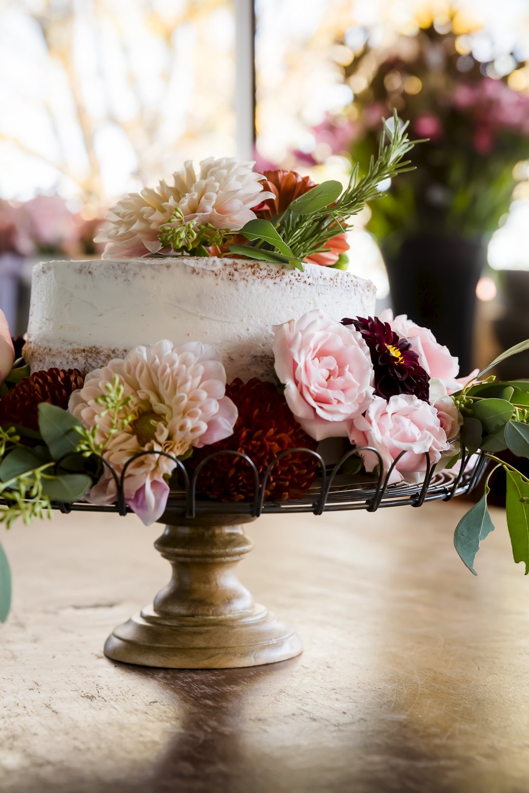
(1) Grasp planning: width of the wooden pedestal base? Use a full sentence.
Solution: The width across the wooden pedestal base works out to 11.1cm.
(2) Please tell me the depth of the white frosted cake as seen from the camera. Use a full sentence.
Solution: From the viewpoint of this photo, the white frosted cake is 84.0cm away.
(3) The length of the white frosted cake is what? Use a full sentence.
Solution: Tip to tip, the white frosted cake measures about 21.0cm.
